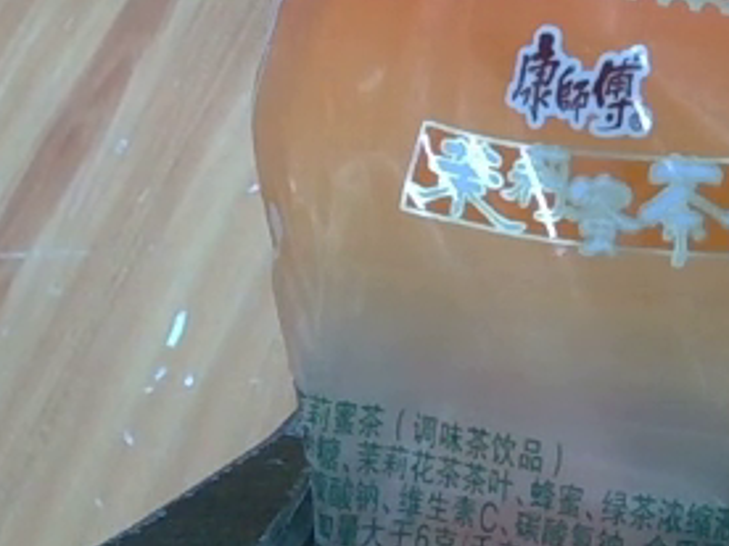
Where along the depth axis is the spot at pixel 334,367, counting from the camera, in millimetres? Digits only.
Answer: 83
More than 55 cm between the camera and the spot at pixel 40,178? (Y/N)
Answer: N.
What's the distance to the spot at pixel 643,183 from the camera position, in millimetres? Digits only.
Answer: 76
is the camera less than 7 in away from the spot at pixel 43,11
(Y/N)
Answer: N.
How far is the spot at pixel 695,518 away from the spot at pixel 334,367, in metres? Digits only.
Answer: 0.027
